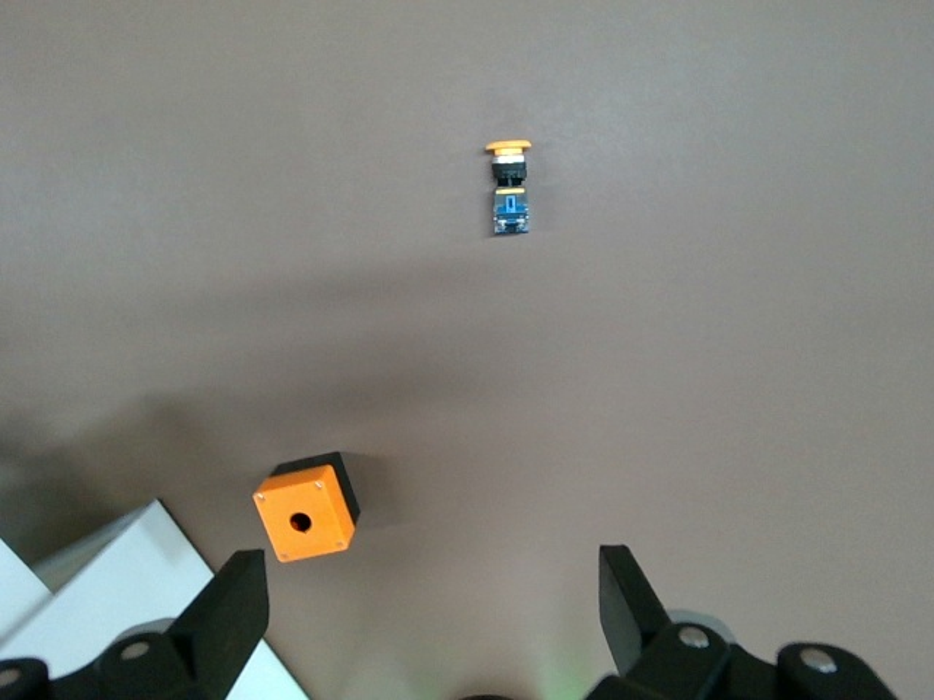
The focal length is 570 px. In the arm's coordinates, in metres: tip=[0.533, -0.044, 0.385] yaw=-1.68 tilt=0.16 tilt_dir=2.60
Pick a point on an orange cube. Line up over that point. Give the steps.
Orange cube: at (304, 509)
Going straight down, the gripper lands at: (481, 311)
Gap right in the image ~ -0.167 m
Gap up in the image ~ -0.181 m
Image right, in the arm's axes = (cos(yaw), sin(yaw)) = (cos(-1.68), sin(-1.68)) = (-0.109, -0.994)
Image up, in the arm's axes = (-sin(yaw), cos(yaw)) = (0.994, -0.109)
Move = gap right * image right + gap up * image up = -0.167 * (-0.109, -0.994) + (-0.181) * (0.994, -0.109) = (-0.162, 0.186) m
New position = tip + move = (0.533, -0.044) + (-0.162, 0.186) = (0.371, 0.142) m
Distance to move = sqrt((-0.162)**2 + 0.186**2) = 0.247 m
Lined up to begin with (within 0.02 m)? 0.247 >= 0.02, so no
